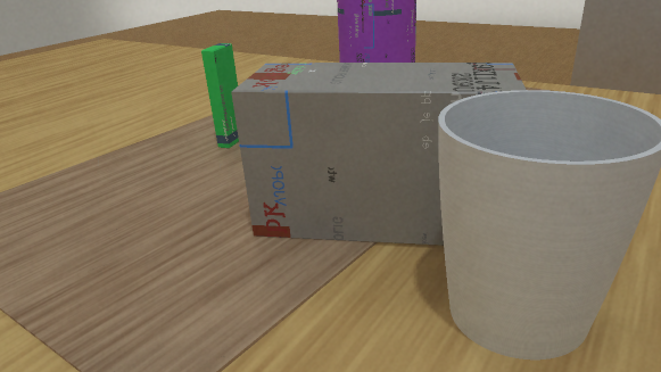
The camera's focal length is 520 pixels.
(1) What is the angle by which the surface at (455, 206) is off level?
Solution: 85 degrees
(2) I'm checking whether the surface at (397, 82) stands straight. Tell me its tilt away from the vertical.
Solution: 90 degrees
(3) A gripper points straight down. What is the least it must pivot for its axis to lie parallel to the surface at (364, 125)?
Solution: 0 degrees
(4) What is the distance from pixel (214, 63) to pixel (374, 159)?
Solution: 7.5 in
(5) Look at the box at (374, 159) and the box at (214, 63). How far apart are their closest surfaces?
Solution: 3.8 in
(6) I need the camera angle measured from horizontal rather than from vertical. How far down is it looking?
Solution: 26 degrees
